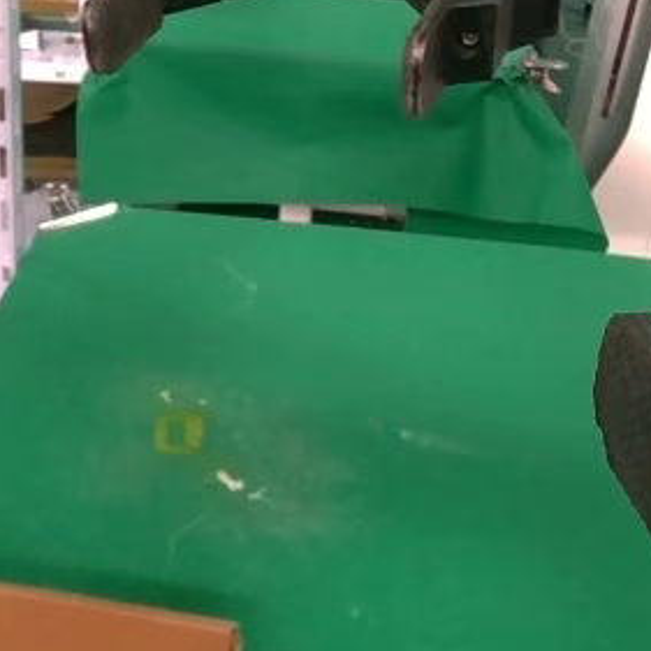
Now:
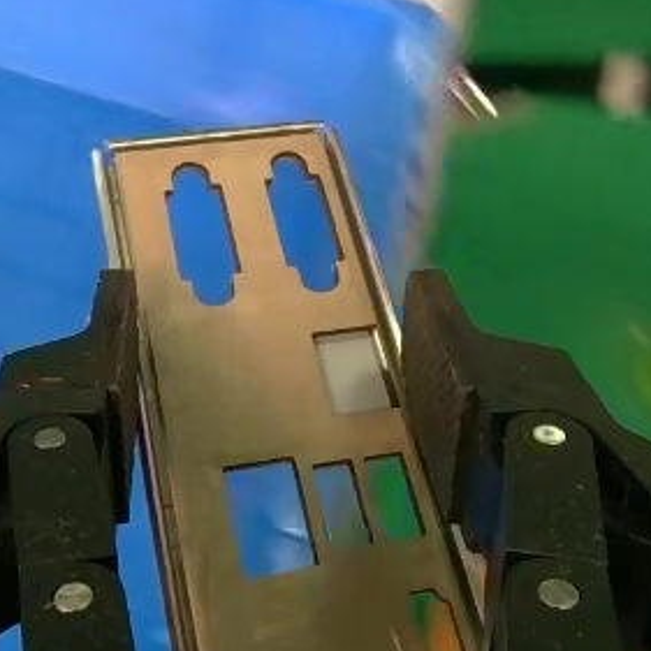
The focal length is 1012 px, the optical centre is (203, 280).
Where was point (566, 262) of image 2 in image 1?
[118, 341]
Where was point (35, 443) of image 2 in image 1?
on the gripper
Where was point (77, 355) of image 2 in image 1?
on the gripper
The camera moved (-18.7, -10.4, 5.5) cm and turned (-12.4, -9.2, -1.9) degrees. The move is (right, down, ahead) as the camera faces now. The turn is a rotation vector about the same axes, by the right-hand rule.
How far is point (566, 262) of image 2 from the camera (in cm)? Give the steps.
Match in image 1: (118, 341)
Lens distortion: small
Corrected for the turn = (118, 341) rotated by (12.4, 9.2, 1.9) degrees = (283, 120)
Shift in x = 283 - 566 = -283 px
Pixels from centre = 283 - 203 = 80 px
Depth = (focal length × move right - pixels from centre × move ahead) / shift = (1012 × (-18.7) - 80 × 5.5) / (-283) = (-18924.4 - 440) / (-283) = -19364.4 / (-283) = 68.4 cm
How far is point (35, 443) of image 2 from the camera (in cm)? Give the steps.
Match in image 1: it moves with the camera, so can't triangulate
Depth by eye ≈ 11.9 cm
